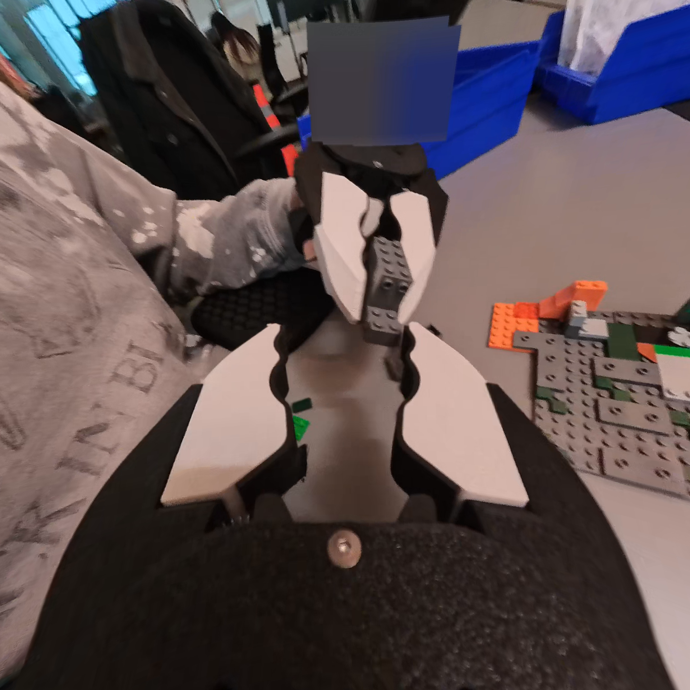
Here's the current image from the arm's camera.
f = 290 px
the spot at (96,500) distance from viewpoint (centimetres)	6
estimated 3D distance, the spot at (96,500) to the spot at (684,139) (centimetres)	59
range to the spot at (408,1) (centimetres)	13
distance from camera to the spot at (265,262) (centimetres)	32
